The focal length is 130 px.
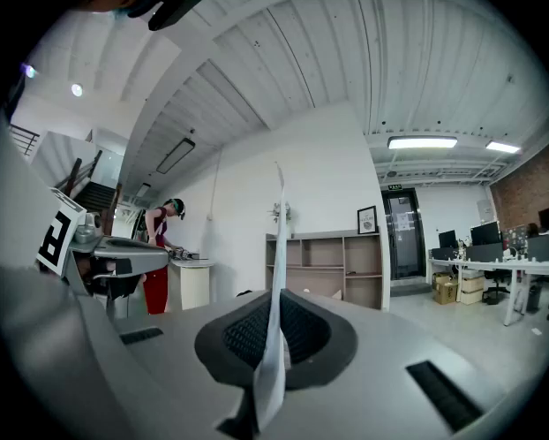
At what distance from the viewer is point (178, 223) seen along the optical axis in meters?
2.370

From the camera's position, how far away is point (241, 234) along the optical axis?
4.960ft

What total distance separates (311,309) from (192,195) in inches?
108.77

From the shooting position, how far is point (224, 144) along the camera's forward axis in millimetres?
2171

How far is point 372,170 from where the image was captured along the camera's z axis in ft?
3.239

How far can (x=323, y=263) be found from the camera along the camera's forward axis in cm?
102.6

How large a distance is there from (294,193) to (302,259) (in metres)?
0.646

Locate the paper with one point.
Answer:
(278,252)

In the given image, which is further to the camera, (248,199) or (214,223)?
(214,223)

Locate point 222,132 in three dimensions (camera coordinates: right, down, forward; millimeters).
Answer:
(-849, -1434, 1897)

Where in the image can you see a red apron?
(156, 290)

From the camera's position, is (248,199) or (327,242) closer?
(327,242)

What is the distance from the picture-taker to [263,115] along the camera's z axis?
139.8 centimetres

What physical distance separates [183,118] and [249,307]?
2528 mm

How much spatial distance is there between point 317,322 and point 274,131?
6.725 ft

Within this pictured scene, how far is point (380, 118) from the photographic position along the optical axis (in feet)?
4.609

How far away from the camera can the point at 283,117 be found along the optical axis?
5.412ft

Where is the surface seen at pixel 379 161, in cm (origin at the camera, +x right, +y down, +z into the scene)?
(205.1, -116.5, 207.9)

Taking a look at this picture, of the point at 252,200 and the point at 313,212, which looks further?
the point at 252,200
